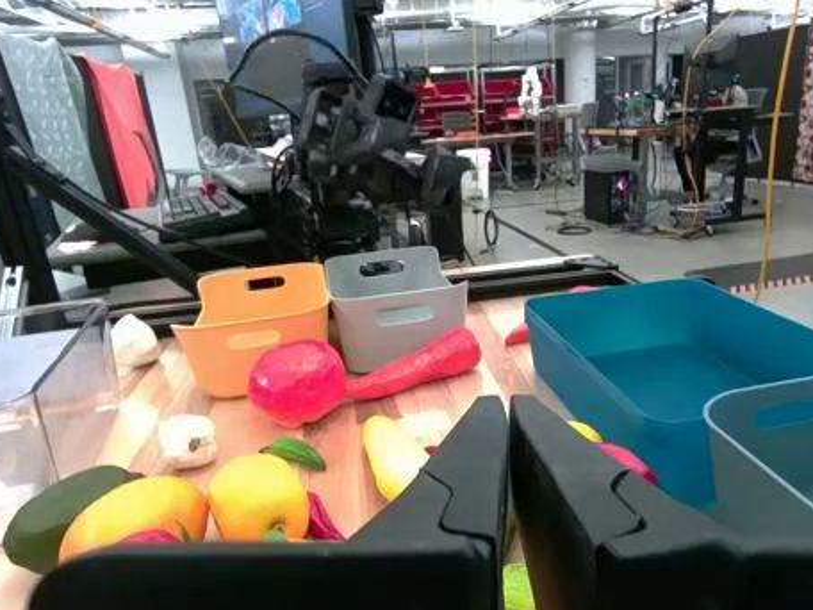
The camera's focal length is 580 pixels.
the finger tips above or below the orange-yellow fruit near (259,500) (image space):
Above
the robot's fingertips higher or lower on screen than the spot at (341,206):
Lower
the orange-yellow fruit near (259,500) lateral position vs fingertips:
Left 4.7 inches
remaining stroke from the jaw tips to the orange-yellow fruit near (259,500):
6.8 inches
